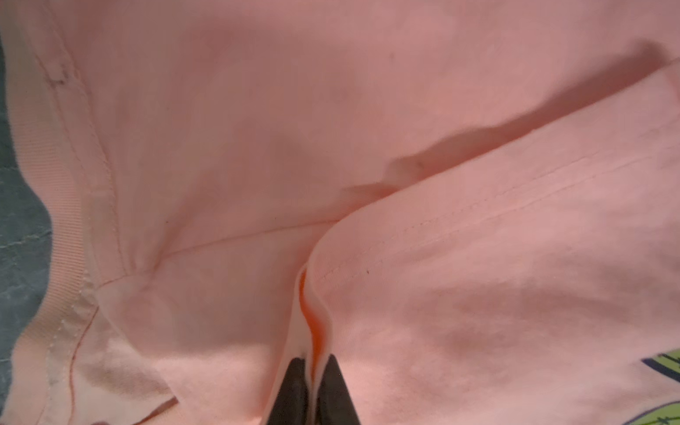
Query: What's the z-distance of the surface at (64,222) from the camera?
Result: Roughly 9.7 cm.
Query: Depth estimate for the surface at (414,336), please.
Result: It's 10.9 cm away.
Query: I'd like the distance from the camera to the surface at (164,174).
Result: Close to 9.7 cm.
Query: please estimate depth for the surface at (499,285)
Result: I'd estimate 11.1 cm.
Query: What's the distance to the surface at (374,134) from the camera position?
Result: About 10.3 cm from the camera.
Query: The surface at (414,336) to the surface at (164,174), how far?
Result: It's about 10.4 cm.
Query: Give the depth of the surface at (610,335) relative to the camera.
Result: Roughly 11.1 cm.
